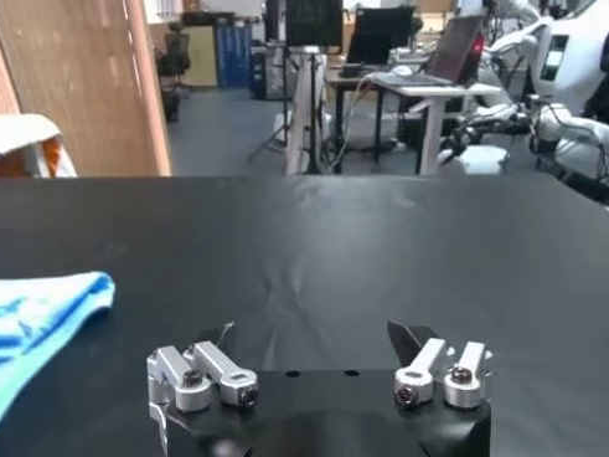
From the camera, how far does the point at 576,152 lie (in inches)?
63.22

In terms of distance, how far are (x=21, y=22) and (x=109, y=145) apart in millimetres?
570

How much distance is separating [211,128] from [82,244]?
4277mm

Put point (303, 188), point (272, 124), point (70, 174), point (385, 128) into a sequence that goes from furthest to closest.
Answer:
point (272, 124), point (385, 128), point (70, 174), point (303, 188)

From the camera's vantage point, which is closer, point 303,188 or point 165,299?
point 165,299

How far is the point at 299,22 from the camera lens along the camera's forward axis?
208.7 centimetres

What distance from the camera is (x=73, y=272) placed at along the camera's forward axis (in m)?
0.405

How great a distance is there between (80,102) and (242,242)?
1.726m

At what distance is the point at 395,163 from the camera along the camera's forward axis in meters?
3.344

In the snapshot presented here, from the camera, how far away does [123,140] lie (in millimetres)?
1940

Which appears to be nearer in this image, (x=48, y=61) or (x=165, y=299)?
(x=165, y=299)

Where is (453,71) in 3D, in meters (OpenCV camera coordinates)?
(0.576, -0.607, 1.600)

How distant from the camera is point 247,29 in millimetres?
5802

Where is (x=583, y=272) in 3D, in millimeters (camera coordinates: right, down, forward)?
(271, 43, 400)

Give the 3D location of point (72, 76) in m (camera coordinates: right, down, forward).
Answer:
(-1.006, -0.658, 1.741)

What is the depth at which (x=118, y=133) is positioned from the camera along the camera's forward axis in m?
1.916

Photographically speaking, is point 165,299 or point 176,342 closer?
point 176,342

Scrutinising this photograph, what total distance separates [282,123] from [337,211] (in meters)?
3.440

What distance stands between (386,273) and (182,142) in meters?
3.940

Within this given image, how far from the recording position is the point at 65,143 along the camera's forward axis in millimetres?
1824

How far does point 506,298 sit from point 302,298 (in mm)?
182

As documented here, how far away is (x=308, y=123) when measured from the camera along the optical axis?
2519mm

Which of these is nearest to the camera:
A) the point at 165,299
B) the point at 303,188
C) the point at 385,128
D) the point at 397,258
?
the point at 165,299
